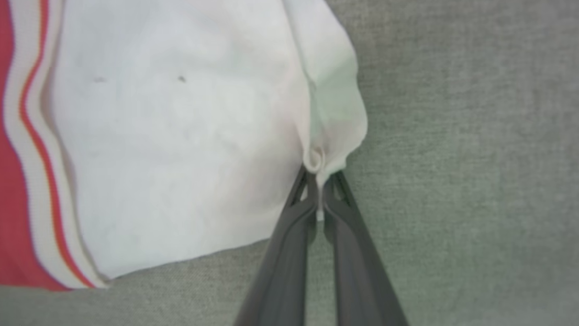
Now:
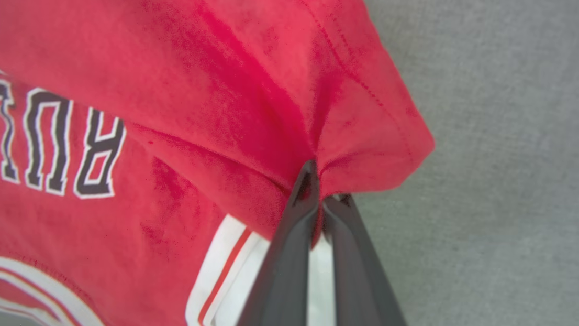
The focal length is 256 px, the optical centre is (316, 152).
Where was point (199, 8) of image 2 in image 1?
out of view
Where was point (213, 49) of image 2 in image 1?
out of view
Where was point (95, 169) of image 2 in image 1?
out of view
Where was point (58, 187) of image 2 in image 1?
out of view
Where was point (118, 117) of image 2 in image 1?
out of view
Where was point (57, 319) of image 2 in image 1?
out of view
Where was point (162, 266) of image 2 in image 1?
out of view
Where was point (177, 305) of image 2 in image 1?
out of view
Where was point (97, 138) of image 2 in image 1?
out of view
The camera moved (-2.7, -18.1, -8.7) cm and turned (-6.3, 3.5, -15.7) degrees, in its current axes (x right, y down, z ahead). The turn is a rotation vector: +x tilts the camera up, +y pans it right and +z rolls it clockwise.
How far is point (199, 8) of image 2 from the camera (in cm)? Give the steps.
Same point in image 1: out of view, so can't triangulate
Depth ≈ 11.1 cm
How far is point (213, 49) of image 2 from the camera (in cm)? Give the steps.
Same point in image 1: out of view, so can't triangulate
Depth ≈ 11.5 cm
